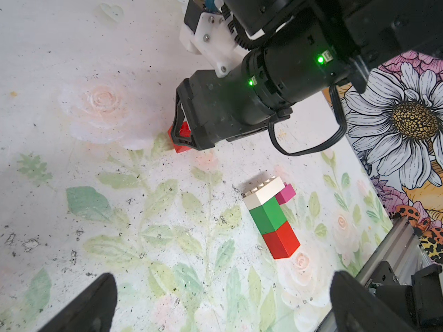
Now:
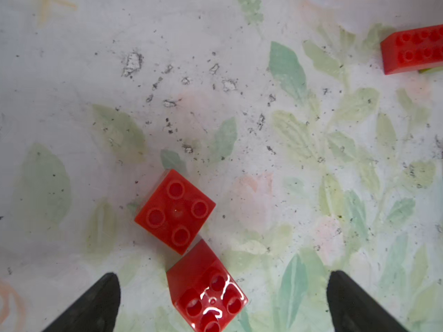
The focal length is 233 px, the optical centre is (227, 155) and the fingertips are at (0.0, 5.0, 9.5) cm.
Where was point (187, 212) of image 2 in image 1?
out of view
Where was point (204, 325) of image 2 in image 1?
out of view
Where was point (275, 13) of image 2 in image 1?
[63, 166]
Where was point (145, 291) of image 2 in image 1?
out of view
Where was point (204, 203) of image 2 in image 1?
out of view
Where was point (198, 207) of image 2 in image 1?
out of view
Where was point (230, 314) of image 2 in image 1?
out of view
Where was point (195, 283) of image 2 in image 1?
out of view
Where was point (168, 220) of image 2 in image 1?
out of view
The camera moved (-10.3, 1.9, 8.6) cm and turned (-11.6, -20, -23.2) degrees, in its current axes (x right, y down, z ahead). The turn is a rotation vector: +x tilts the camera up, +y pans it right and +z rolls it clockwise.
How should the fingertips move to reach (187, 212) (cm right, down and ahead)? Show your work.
Match in image 1: out of view, so can't triangulate
Depth ≈ 12.7 cm
Right of the camera ≈ -2.2 cm
Down from the camera ≈ 2.9 cm
Offset = (right, down, depth) − fingertips = (-2.2, 2.9, 12.7) − (0.0, 5.0, 9.5) = (-2.2, -2.1, 3.2) cm
Between the fingers? no
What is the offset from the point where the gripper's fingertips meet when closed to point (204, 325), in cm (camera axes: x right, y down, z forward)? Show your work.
Match in image 1: out of view, so can't triangulate
Depth ≈ 12.3 cm
Right of the camera ≈ -1.2 cm
Down from the camera ≈ 8.5 cm
Offset = (right, down, depth) − fingertips = (-1.2, 8.5, 12.3) − (0.0, 5.0, 9.5) = (-1.2, 3.5, 2.8) cm
Between the fingers? no
